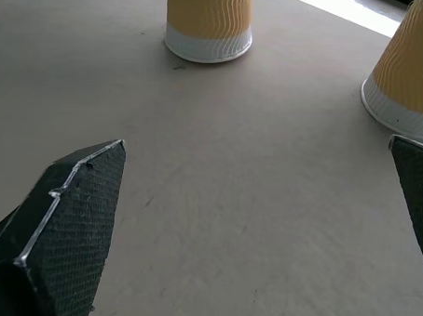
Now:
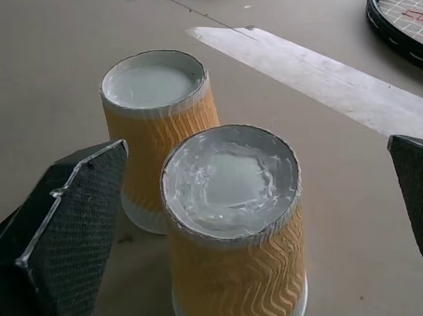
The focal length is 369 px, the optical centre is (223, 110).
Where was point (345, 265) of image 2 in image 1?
[337, 84]
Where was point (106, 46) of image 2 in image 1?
out of view
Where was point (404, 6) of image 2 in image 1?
out of view
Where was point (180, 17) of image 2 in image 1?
out of view
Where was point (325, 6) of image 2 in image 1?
out of view
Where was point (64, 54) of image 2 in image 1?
out of view
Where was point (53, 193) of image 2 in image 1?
on the gripper
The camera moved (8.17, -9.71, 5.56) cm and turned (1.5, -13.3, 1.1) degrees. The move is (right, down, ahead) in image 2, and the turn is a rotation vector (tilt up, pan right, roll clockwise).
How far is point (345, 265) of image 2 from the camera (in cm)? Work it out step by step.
In image 1: (337, 84)
Lens distortion: small
Corrected for the turn = (337, 84) rotated by (-1.5, 13.3, -1.1) degrees = (439, 88)
Shift in y = 88 - 265 = -177 px
Pixels from centre = 88 - 110 = -22 px
Depth = (focal length · move down - pixels from centre · move ahead) / shift = (369 · (-9.71) - (-22) · 5.56) / (-177) = (-3582.99 - (-122.32)) / (-177) = -3460.67 / (-177) = 19.6 cm
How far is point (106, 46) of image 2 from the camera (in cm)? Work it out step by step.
In image 1: out of view, so can't triangulate
Depth ≈ 36.8 cm
